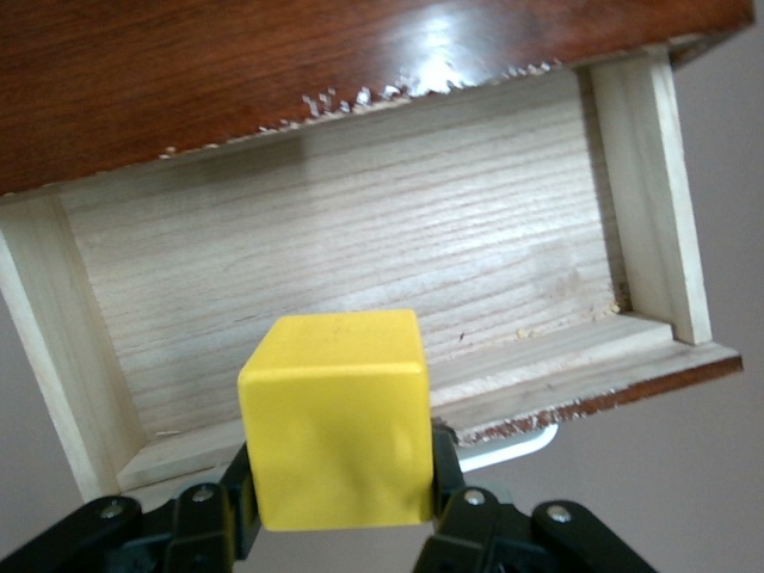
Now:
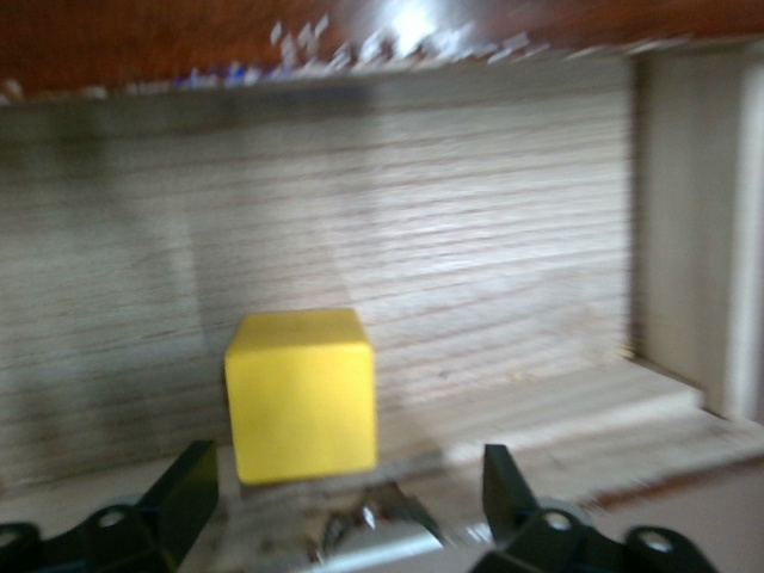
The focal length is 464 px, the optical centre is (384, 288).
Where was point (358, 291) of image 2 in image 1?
[387, 275]
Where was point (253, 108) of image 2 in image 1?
[298, 150]
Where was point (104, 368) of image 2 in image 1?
[208, 346]
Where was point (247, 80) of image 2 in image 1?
[291, 130]
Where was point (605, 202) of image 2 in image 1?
[575, 186]
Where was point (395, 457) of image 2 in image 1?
hidden
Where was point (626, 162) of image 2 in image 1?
[586, 153]
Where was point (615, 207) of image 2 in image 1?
[584, 188]
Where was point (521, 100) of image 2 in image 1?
[493, 118]
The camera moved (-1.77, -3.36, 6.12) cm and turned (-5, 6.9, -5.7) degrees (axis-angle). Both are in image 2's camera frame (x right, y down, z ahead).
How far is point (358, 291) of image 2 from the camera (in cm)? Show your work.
Same point in image 1: (387, 275)
Lens distortion: small
With the camera's turn undone = (387, 275) rotated by (5, -6.9, 5.7) degrees = (334, 232)
Shift in y = 232 - 291 = -59 px
Pixels from centre = 232 - 288 = -56 px
Depth = (focal length · move down - pixels from centre · move ahead) / shift = (464 · (-3.36) - (-56) · 6.12) / (-59) = (-1559.04 - (-342.72)) / (-59) = -1216.32 / (-59) = 20.6 cm
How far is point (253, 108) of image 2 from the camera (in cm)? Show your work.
Same point in image 1: (298, 150)
Lens distortion: small
With the camera's turn undone = (298, 150) rotated by (5, -6.9, 5.7) degrees = (252, 89)
Shift in y = 89 - 108 = -19 px
Pixels from centre = 89 - 288 = -199 px
Depth = (focal length · move down - pixels from centre · move ahead) / shift = (464 · (-3.36) - (-199) · 6.12) / (-19) = (-1559.04 - (-1217.88)) / (-19) = -341.16 / (-19) = 18.0 cm
